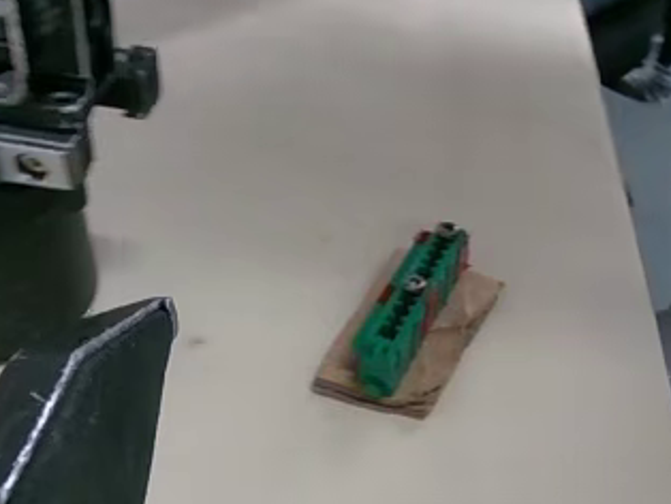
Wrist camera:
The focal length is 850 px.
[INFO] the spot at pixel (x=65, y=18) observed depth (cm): 14.9
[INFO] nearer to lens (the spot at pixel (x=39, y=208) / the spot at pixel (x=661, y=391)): spot at pixel (x=39, y=208)
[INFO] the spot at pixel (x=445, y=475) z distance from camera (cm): 17.8
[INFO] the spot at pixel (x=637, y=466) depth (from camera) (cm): 18.1
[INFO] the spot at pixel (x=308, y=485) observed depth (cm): 17.5
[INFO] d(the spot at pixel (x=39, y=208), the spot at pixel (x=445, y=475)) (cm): 10.0
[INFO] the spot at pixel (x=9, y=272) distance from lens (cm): 17.5
